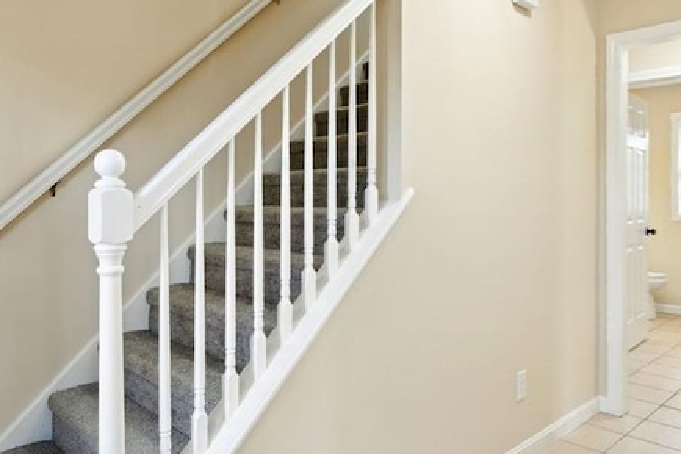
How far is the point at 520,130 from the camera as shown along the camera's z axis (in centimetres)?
257

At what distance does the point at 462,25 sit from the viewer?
7.20ft

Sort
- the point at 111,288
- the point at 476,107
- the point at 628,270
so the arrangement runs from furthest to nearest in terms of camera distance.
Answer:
the point at 628,270 > the point at 476,107 > the point at 111,288

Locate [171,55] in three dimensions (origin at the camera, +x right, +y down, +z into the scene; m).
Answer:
(-0.79, -0.80, 2.49)

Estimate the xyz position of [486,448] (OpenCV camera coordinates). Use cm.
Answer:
(61, 93, 240)

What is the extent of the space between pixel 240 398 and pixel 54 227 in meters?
1.21

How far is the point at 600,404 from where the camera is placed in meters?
3.29

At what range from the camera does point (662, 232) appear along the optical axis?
233 inches

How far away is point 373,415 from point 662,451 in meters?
1.76

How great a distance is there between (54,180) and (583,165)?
2.64 m

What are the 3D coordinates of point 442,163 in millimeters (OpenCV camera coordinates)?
(378, -240, 2109)

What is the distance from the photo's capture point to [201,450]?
138 cm

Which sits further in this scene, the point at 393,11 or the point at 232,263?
the point at 393,11

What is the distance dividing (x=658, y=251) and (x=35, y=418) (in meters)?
5.93

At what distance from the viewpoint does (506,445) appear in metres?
2.52

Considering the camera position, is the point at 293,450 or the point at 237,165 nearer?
the point at 293,450

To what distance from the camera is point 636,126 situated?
442 cm

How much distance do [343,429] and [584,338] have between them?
1927 mm

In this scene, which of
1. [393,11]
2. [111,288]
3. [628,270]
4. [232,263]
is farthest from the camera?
[628,270]

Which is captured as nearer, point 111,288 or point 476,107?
point 111,288

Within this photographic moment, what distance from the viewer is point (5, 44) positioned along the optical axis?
199cm

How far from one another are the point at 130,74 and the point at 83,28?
0.26m

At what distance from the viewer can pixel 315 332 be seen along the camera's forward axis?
1621mm
